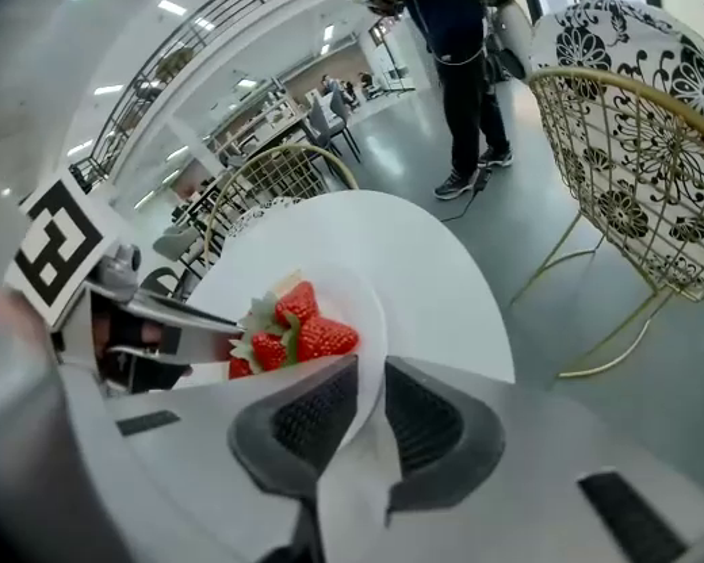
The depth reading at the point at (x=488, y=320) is 100 mm.
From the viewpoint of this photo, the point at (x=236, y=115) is 3083 mm away.
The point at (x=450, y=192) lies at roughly 1054 mm from the camera.
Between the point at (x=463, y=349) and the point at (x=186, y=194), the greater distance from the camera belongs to the point at (x=186, y=194).
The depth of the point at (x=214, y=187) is 2085 mm.
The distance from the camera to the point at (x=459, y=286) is 120 mm.
